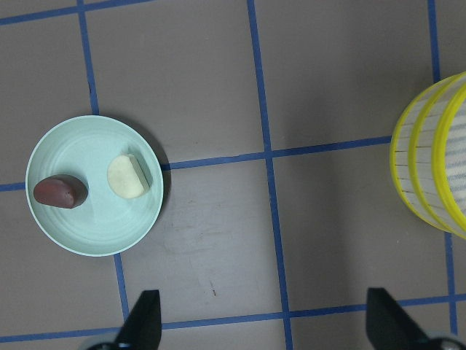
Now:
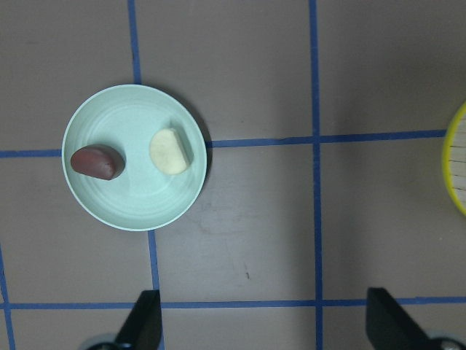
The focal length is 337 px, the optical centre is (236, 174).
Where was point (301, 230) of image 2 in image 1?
[262, 244]
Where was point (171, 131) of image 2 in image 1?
[127, 157]
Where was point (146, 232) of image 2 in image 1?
[112, 257]
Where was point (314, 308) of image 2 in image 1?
[281, 320]
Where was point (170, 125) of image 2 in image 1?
[128, 151]
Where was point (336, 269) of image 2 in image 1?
[300, 279]
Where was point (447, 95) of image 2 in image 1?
[388, 104]
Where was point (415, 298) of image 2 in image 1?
hidden
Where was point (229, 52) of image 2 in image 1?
[179, 79]
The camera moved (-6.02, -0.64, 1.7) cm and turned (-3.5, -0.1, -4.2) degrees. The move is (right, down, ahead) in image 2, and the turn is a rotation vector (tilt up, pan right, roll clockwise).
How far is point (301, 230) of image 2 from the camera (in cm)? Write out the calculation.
Same point in image 1: (262, 244)
Lens distortion: small
With the camera's turn undone = (262, 244) rotated by (3.5, 0.1, 4.2) degrees = (258, 225)
Parallax in x = 258 - 301 = -43 px
Pixels from centre = 258 - 236 = 22 px
Depth = (focal length * move right - pixels from centre * move ahead) / parallax = (337 * (-6.02) - 22 * 1.7) / (-43) = (-2028.74 - 37.4) / (-43) = -2066.14 / (-43) = 48.0 cm
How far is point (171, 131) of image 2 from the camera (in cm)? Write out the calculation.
Same point in image 1: (127, 157)
Lens distortion: small
With the camera's turn undone = (127, 157) rotated by (3.5, 0.1, 4.2) degrees = (129, 128)
Parallax in x = 129 - 171 = -42 px
Pixels from centre = 129 - 236 = -107 px
Depth = (focal length * move right - pixels from centre * move ahead) / parallax = (337 * (-6.02) - (-107) * 1.7) / (-42) = (-2028.74 - (-181.9)) / (-42) = -1846.84 / (-42) = 44.0 cm
